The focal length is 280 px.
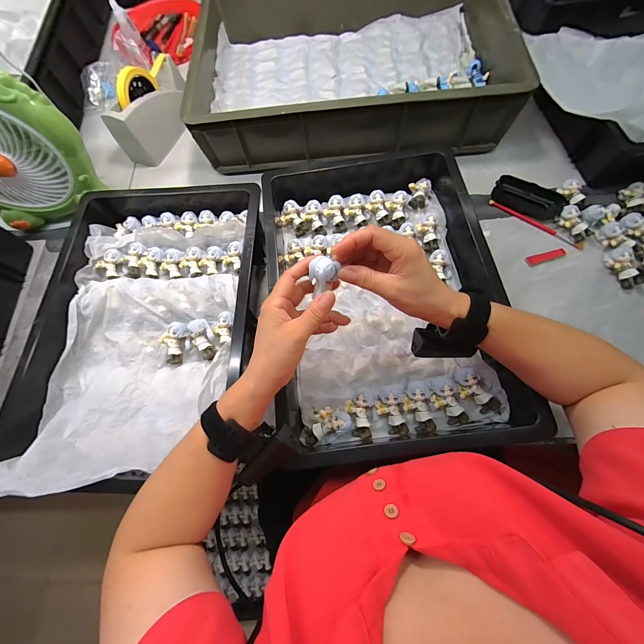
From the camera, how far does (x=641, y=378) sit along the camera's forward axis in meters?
0.258

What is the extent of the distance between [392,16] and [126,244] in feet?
2.436

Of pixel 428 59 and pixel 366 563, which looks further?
pixel 428 59

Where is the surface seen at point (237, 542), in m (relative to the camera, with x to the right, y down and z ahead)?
(-0.271, 0.709, 0.914)

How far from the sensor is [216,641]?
7.67 inches

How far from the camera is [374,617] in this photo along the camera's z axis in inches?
6.81

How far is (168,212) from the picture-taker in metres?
0.486

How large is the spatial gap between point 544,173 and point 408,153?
25.3 cm

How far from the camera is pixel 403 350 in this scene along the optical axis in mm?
408

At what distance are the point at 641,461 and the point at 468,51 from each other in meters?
0.738

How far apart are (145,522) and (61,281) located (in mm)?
382

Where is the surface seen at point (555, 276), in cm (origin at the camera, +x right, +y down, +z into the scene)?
(36.8, -7.1, 44.9)

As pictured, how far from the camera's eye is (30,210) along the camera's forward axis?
533 mm

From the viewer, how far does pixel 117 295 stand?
1.442 ft

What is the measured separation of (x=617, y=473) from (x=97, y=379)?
22.96 inches

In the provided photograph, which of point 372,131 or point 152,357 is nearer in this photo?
point 152,357

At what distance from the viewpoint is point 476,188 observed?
20.92 inches

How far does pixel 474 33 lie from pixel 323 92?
0.330m

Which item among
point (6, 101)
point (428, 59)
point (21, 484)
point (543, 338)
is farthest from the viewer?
point (428, 59)

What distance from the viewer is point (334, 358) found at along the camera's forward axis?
1.322 feet

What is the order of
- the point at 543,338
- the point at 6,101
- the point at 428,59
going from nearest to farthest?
1. the point at 543,338
2. the point at 6,101
3. the point at 428,59

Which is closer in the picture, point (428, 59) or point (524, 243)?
point (524, 243)

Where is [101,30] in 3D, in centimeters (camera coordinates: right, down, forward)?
(-58.0, -76.6, 74.7)
